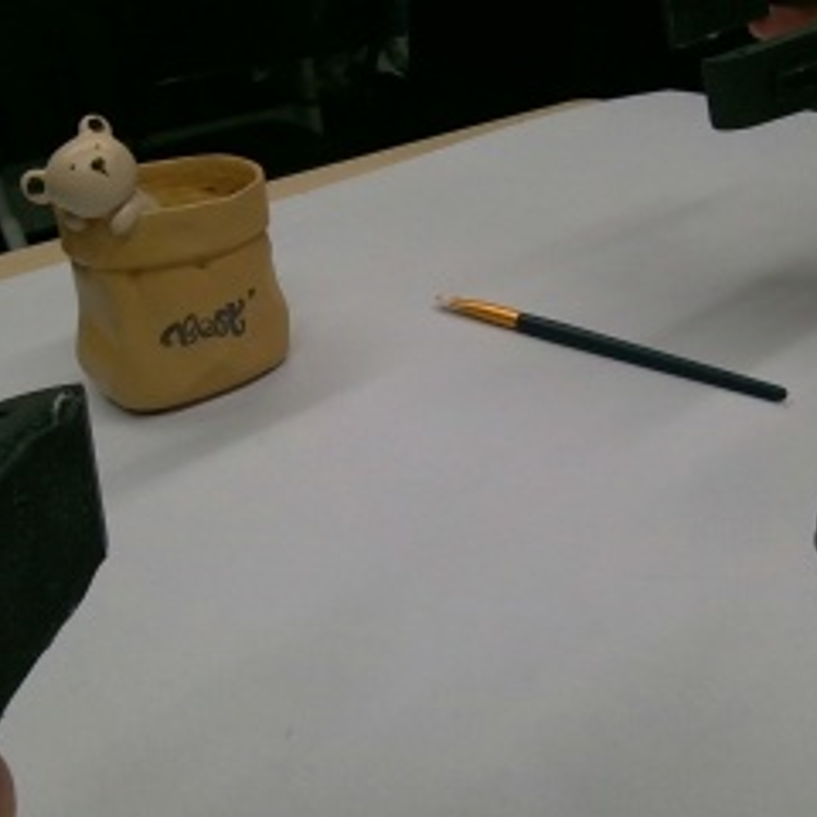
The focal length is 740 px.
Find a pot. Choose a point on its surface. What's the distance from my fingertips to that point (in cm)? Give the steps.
Where the fingertips would meet: pixel (474, 421), depth ≈ 11.2 cm
Pot: pixel (178, 284), depth ≈ 26.2 cm
Ahead = object depth - fingertip depth = 26.2 - 11.2 = 15.0 cm
Right of the fingertips ≈ -9.1 cm
Down from the fingertips ≈ -4.6 cm
Total distance = √(ahead² + right² + down²) = √(15.0² + (-9.1)² + (-4.6)²) = 18.1 cm
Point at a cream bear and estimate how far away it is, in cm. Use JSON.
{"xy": [90, 171], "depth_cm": 23.1}
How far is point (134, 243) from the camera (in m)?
0.250
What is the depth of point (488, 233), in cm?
41.8
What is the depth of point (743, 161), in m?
0.503
